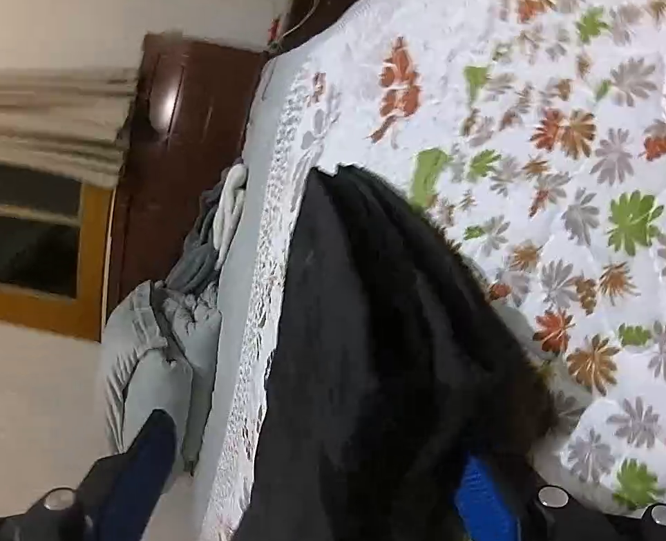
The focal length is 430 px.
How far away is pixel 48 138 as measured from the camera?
161.0cm

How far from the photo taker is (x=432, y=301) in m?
0.127

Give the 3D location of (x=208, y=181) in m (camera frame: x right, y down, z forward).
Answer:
(-0.576, -0.423, 1.899)

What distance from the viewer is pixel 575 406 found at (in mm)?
86

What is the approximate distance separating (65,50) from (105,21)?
0.782ft

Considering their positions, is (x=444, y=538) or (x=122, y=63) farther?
(x=122, y=63)

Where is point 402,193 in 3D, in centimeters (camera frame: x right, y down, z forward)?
(3.4, -3.8, 20.6)

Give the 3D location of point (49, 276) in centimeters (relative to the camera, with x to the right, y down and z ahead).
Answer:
(-171.6, 1.0, 216.9)

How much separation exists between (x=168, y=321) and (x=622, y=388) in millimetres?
1615

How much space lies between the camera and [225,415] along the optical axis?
104.1 centimetres

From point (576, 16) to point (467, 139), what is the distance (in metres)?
0.070

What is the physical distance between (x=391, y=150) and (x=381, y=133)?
0.099 ft

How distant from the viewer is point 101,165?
1746 millimetres

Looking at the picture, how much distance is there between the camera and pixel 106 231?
2.016 metres

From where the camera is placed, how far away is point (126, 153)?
1.805 m

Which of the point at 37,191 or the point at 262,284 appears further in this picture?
the point at 37,191

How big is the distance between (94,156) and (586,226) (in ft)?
6.828

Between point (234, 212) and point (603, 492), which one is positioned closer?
point (603, 492)

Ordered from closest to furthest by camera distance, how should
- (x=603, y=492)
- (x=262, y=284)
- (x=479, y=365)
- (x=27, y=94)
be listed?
(x=603, y=492) → (x=479, y=365) → (x=262, y=284) → (x=27, y=94)

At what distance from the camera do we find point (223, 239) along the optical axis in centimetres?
148.2

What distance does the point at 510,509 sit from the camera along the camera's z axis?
0.070 m

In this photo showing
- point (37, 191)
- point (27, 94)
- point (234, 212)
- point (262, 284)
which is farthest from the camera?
point (37, 191)

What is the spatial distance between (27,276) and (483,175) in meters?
2.775
